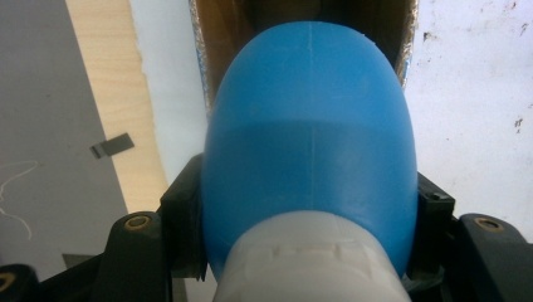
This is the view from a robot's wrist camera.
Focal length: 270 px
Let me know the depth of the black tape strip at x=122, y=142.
about 370 mm
